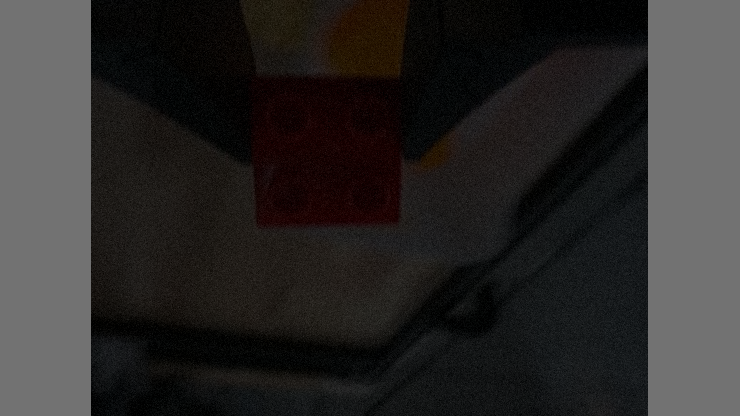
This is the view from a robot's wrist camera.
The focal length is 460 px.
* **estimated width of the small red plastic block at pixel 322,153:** 3.0 centimeters.
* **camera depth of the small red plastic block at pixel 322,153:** 9.4 centimeters.
